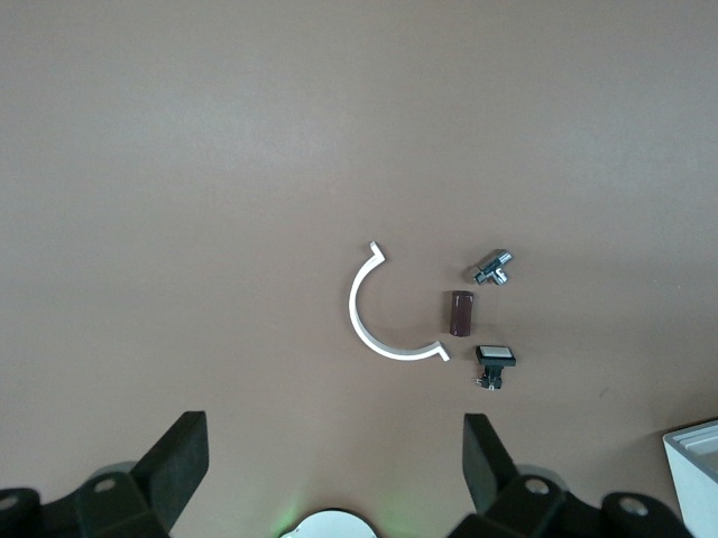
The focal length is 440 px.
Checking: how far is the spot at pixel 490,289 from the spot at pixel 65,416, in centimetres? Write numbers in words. seventy centimetres
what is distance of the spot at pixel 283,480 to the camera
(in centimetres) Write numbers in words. seventy-one centimetres
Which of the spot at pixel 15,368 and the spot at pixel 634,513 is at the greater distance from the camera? the spot at pixel 15,368
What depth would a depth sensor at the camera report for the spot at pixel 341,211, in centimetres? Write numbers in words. sixty-one centimetres
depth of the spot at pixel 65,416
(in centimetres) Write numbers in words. seventy centimetres
